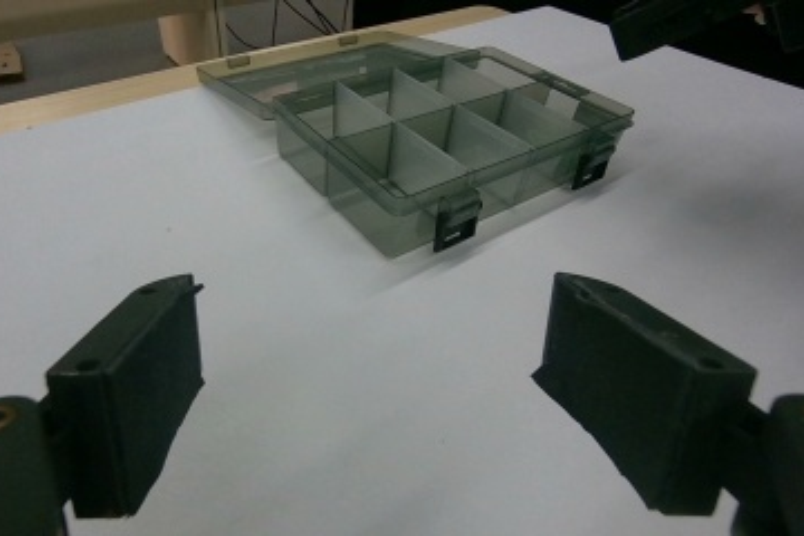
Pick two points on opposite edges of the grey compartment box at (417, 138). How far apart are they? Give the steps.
Physical span: about 21.9 cm
Opposite edges: (288, 162), (616, 102)
Span in the image = sqrt((616 - 288)^2 + (162 - 102)^2) = 333 px
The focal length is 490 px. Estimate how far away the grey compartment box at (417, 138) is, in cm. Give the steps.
Depth = focal length * physical span / span in the image = 490 * 21.9 / 333 = 32.2 cm
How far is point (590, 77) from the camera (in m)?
0.451
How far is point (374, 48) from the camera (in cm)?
46.8
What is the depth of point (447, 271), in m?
0.255
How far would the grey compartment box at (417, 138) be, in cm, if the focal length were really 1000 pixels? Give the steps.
Depth = focal length * physical span / span in the image = 1000 * 21.9 / 333 = 65.8 cm
